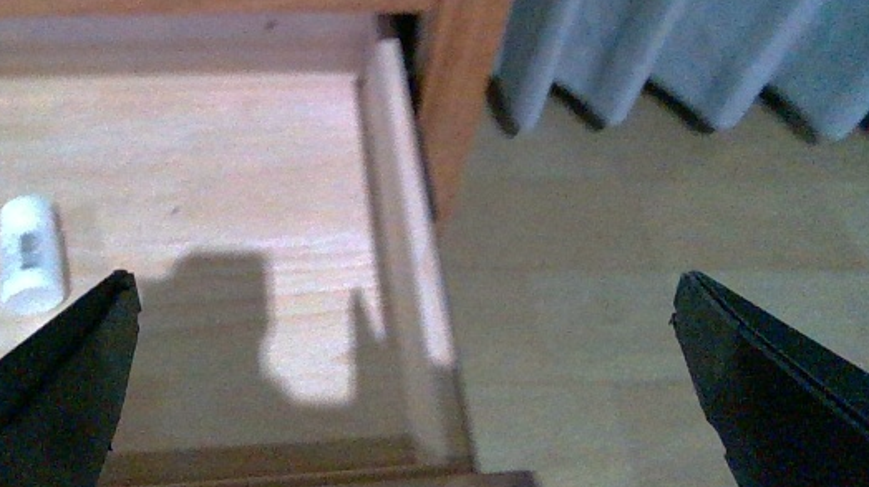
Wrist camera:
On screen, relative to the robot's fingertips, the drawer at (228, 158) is higher.
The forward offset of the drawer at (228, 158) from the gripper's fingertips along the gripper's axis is 25.3 cm.
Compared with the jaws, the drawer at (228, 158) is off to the left.
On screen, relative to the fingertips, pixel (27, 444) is lower.
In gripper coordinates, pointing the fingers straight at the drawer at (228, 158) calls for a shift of 7.9 cm left and 12.7 cm down.
